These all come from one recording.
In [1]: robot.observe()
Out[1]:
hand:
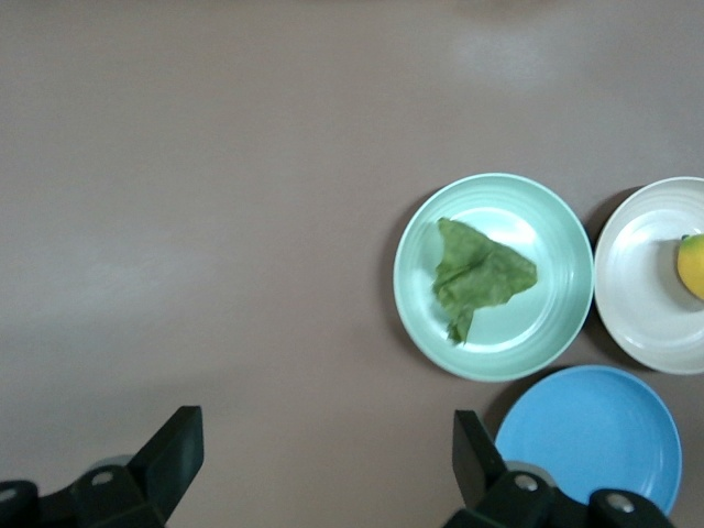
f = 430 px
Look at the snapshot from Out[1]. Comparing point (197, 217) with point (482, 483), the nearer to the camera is point (482, 483).
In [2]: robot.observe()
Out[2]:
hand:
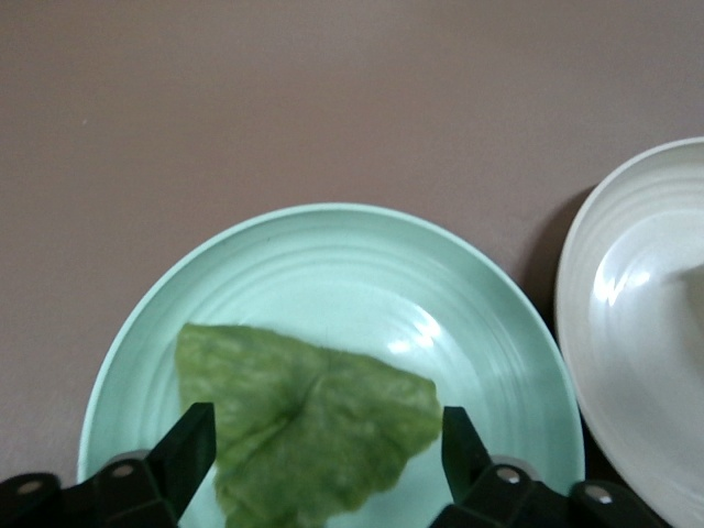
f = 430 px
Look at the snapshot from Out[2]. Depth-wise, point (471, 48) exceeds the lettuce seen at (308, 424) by 3.3 inches.
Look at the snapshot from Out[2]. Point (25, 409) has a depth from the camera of 7.5 inches.
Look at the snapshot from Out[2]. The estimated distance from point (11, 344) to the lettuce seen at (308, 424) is 5.7 inches.
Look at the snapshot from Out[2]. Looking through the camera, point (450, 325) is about 7.8 inches away.
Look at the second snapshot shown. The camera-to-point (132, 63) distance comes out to 9.4 inches.
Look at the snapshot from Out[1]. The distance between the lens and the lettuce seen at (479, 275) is 15.8 inches.
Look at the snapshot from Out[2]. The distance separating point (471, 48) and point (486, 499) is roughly 9.7 inches.
